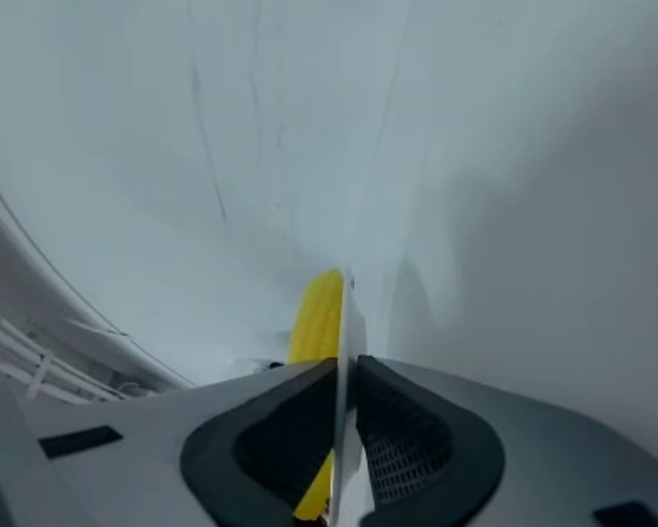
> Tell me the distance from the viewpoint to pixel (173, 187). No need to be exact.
52 cm
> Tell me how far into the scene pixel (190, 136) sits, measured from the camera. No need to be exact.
42 cm
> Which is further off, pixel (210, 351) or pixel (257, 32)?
pixel (210, 351)
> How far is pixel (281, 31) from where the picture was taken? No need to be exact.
27 cm
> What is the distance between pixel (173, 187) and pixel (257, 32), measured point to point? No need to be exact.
38 cm
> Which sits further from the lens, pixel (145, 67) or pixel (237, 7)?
pixel (145, 67)
